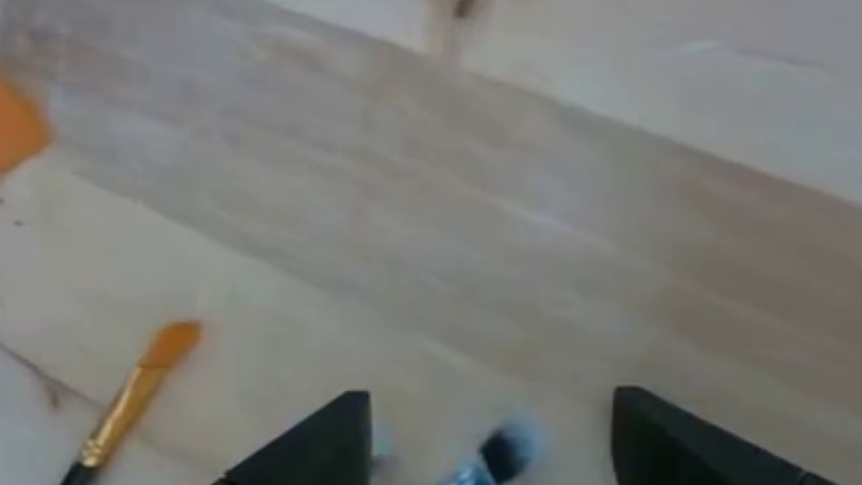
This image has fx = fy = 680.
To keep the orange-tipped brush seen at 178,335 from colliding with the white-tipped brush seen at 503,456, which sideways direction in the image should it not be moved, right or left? Right
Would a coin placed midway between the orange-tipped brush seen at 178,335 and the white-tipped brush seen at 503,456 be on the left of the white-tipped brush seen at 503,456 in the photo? Yes
